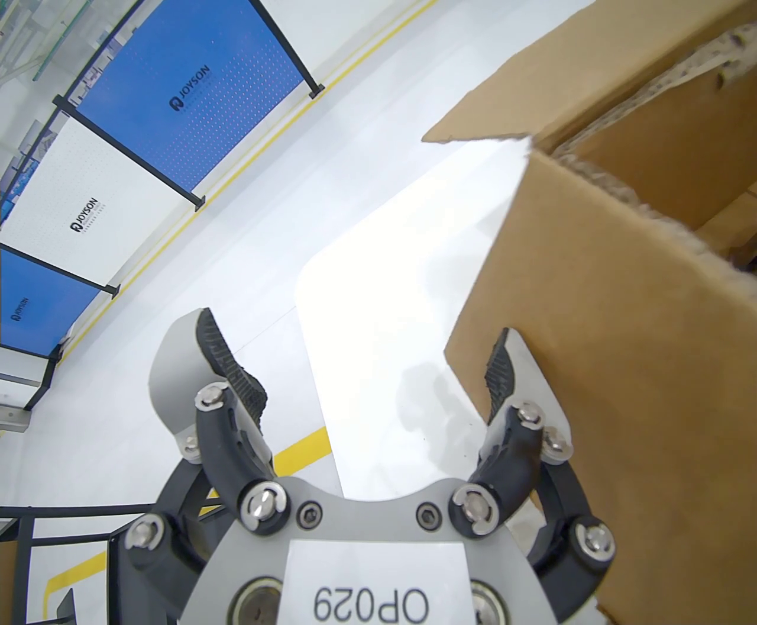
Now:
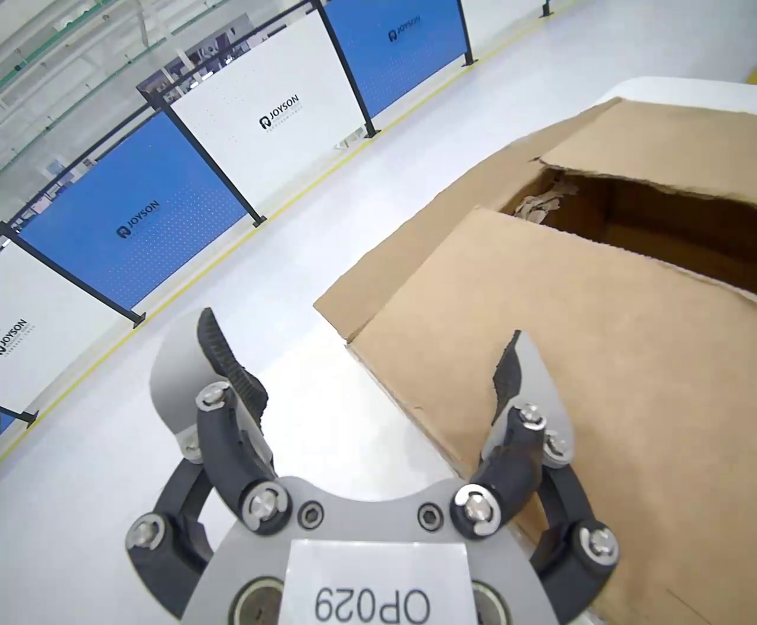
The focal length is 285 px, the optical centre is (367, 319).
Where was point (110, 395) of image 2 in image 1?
[180, 273]
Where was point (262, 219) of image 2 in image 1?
[320, 88]
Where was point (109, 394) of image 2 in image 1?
[179, 273]
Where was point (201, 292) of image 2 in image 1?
[257, 175]
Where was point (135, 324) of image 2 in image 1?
[196, 207]
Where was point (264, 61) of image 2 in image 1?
out of view
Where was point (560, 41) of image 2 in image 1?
out of view
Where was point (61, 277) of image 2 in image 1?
[122, 154]
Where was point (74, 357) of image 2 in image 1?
[145, 236]
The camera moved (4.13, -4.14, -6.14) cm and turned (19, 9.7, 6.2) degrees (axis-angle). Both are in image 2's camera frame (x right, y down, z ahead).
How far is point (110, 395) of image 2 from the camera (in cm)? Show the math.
Match in image 1: (180, 273)
Lens distortion: too large to triangulate
Depth by eye: about 197.1 cm
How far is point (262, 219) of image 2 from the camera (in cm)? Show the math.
Match in image 1: (320, 88)
Lens distortion: too large to triangulate
Depth by eye: about 258.2 cm
